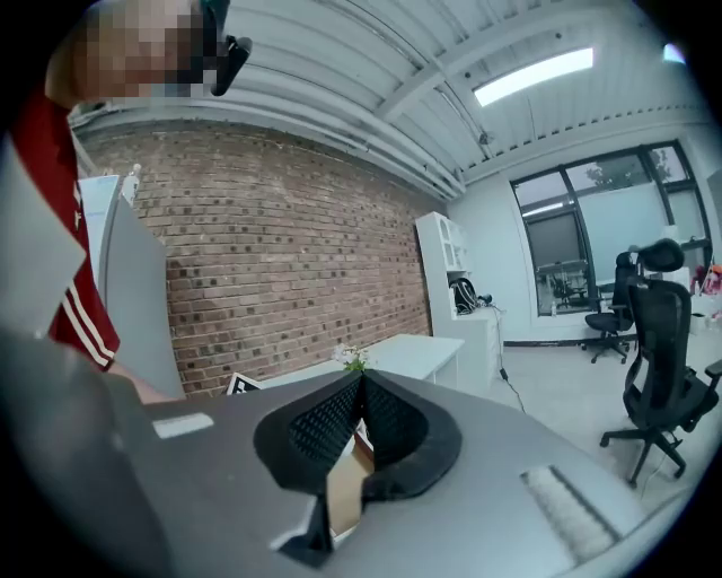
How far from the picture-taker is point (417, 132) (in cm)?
152.8

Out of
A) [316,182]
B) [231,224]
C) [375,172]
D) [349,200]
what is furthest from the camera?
[375,172]

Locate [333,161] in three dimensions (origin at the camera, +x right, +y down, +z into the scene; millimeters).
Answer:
(-267, -1109, 1297)

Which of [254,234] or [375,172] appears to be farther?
[375,172]

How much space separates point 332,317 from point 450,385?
3.336ft

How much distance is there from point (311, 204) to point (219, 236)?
0.648 metres

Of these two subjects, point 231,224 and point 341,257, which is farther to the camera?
point 341,257

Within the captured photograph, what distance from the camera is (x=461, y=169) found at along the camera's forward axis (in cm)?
223.6

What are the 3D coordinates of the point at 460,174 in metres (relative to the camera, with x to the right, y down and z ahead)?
(1.575, -1.825, 2.235)

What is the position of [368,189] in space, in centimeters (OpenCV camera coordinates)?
(4.7, -95.4, 152.0)

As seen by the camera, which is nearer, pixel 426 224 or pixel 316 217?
pixel 316 217

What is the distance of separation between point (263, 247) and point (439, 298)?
163.7 cm

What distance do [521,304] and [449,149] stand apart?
2.423m

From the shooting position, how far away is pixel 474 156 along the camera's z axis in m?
1.885

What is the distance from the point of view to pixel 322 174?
1.210 metres

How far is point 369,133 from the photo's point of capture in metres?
1.212

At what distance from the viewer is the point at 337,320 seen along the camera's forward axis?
115.4cm

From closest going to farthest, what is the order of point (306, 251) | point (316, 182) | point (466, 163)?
point (306, 251) < point (316, 182) < point (466, 163)

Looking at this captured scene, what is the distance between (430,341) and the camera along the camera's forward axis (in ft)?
3.825

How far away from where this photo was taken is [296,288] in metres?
1.005

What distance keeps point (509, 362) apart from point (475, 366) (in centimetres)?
82.6

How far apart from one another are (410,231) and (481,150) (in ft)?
5.800

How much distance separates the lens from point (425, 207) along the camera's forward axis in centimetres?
219.4
